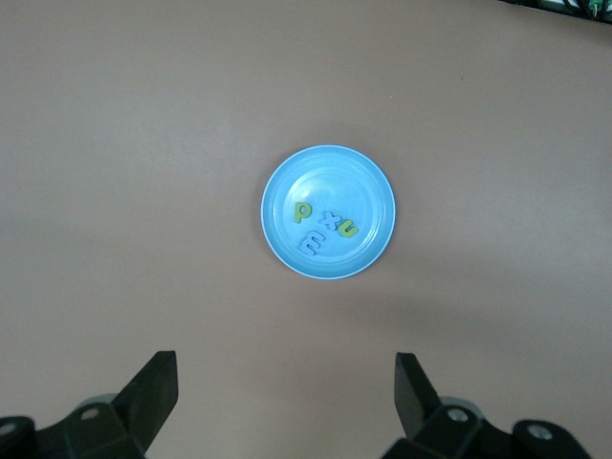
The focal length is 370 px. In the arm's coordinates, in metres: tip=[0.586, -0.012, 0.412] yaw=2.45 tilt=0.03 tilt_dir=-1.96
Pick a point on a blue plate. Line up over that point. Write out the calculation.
Blue plate: at (328, 203)
Going straight down, the gripper lands at: (305, 259)
Offset right in the picture ≈ 0.036 m
Offset up in the picture ≈ 0.085 m
Picture right, in the arm's axes = (cos(yaw), sin(yaw)) = (cos(2.45), sin(2.45)) = (-0.770, 0.638)
Picture up, in the arm's axes = (-sin(yaw), cos(yaw)) = (-0.638, -0.770)
Move = offset right · picture right + offset up · picture up = 0.036 · (-0.770, 0.638) + 0.085 · (-0.638, -0.770) = (-0.082, -0.042) m
Goal = tip + move = (0.586, -0.012) + (-0.082, -0.042) = (0.504, -0.054) m
Distance to move = √((-0.082)² + (-0.042)²) = 0.092 m
Lined up already (within 0.02 m)? 0.092 ≥ 0.02, so no
